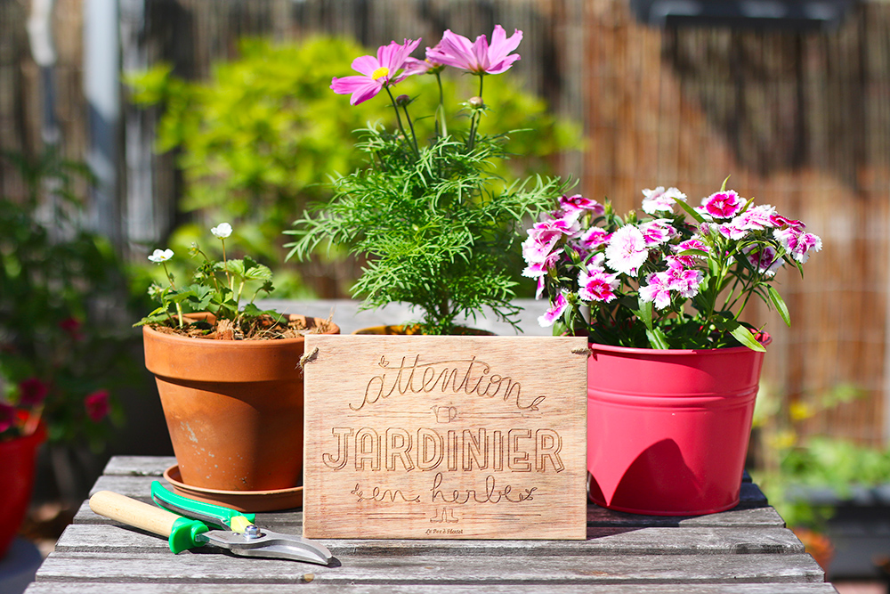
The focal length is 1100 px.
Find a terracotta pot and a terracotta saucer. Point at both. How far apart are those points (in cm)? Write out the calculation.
Terracotta pot: pixel (231, 408), depth: about 83.7 cm
Terracotta saucer: pixel (237, 496), depth: about 85.3 cm
Difference in the image plane: about 7.0 cm
Depth difference = 85.3 - 83.7 = 1.6 cm
Total distance = sqrt(difference in the image plane^2 + depth difference^2) = sqrt(7.0^2 + 1.6^2) = 7.2 cm
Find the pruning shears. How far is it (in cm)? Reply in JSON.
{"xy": [198, 531], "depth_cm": 79.0}
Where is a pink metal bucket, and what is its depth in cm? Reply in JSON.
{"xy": [669, 427], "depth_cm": 84.3}
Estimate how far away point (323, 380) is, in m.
0.80
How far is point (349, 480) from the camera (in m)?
0.80
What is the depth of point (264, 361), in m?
0.82
